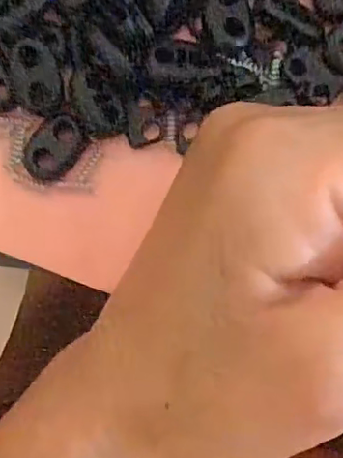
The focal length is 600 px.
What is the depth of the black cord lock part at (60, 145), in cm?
17.9
